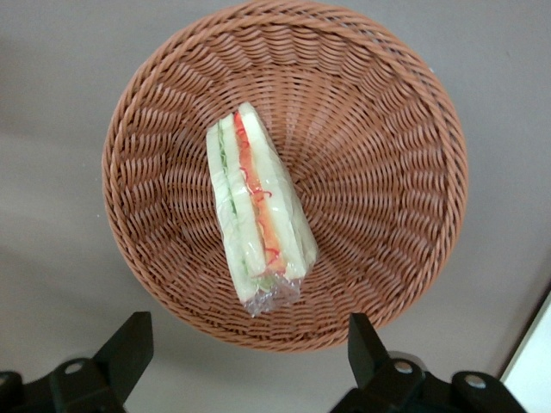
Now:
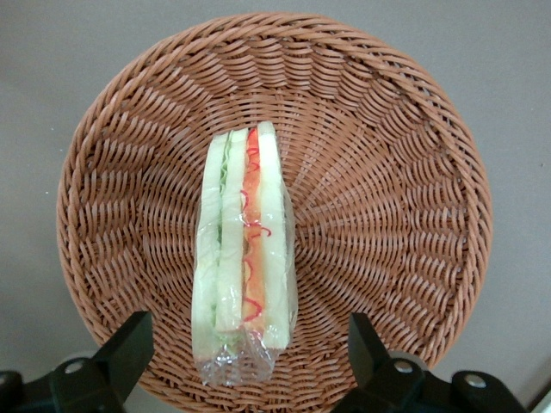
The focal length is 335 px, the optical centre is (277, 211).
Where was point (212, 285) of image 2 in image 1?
[237, 246]
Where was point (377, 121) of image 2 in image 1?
[340, 69]
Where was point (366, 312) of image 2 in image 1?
[382, 235]
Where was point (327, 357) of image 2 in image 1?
[360, 280]
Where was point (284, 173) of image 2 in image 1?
[276, 139]
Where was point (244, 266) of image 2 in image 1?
[258, 225]
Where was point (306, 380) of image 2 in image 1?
[346, 303]
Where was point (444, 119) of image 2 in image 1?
[393, 50]
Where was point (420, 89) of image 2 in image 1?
[363, 31]
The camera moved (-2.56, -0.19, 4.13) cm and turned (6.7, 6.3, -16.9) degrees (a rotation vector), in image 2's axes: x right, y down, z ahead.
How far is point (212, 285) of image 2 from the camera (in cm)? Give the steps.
Match in image 1: (237, 246)
Lens distortion: small
With the camera's turn undone = (237, 246) rotated by (-6.7, -6.3, 16.9) degrees = (184, 268)
Disparity in x = 184 - 212 = -28 px
Pixels from centre = 184 - 277 = -93 px
Depth = (focal length * move right - pixels from centre * move ahead) / disparity = (335 * (-2.56) - (-93) * 4.13) / (-28) = (-857.6 - (-384.09)) / (-28) = -473.51 / (-28) = 16.9 cm
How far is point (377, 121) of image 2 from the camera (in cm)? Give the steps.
Match in image 1: (340, 69)
Lens distortion: small
With the camera's turn undone = (340, 69) rotated by (-6.7, -6.3, 16.9) degrees = (332, 132)
Disparity in x = 332 - 377 = -45 px
Pixels from centre = 332 - 277 = 55 px
Depth = (focal length * move right - pixels from centre * move ahead) / disparity = (335 * (-2.56) - 55 * 4.13) / (-45) = (-857.6 - 227.15) / (-45) = -1084.75 / (-45) = 24.1 cm
